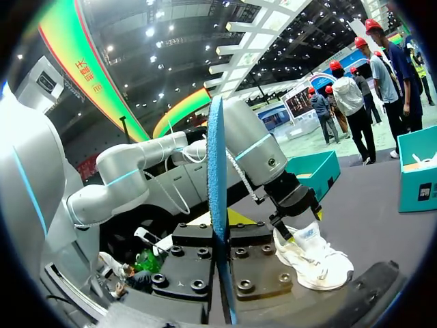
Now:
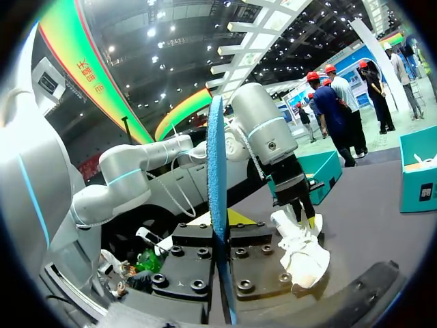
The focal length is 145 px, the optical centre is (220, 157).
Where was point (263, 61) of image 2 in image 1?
[261, 61]
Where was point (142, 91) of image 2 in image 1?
[140, 90]
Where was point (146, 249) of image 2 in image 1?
[144, 249]
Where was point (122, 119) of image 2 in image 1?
[120, 118]
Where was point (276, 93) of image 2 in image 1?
[274, 93]
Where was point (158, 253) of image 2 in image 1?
[156, 254]
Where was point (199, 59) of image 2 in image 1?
[197, 59]
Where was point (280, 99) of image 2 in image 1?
[278, 99]
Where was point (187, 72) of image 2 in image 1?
[185, 72]
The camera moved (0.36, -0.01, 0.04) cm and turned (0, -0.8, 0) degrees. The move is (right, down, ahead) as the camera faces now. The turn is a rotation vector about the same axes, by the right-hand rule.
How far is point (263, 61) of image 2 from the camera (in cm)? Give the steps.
In image 1: (261, 61)
Lens distortion: too large to triangulate
Estimated depth ≈ 633.0 cm
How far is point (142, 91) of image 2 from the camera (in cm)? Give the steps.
In image 1: (140, 90)
Lens distortion: too large to triangulate
Estimated depth ≈ 511.7 cm
